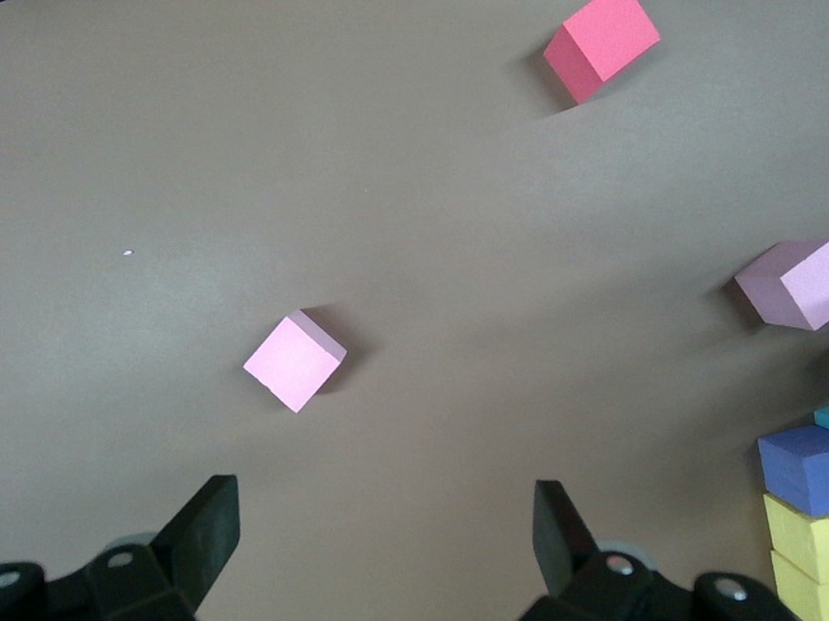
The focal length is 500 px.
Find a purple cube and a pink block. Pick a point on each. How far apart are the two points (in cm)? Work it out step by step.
Purple cube: pixel (795, 453), depth ≈ 46.9 cm
Pink block: pixel (294, 361), depth ≈ 43.3 cm
Gap across the image ≈ 47.1 cm
Depth gap = 46.9 - 43.3 = 3.6 cm
Total distance = √(gap across the image² + depth gap²) = √(47.1² + 3.6²) = 47.2 cm
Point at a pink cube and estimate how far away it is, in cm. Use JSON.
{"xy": [609, 32], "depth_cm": 41.3}
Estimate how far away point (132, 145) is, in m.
0.468
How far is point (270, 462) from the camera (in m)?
0.503
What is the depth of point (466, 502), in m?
0.514
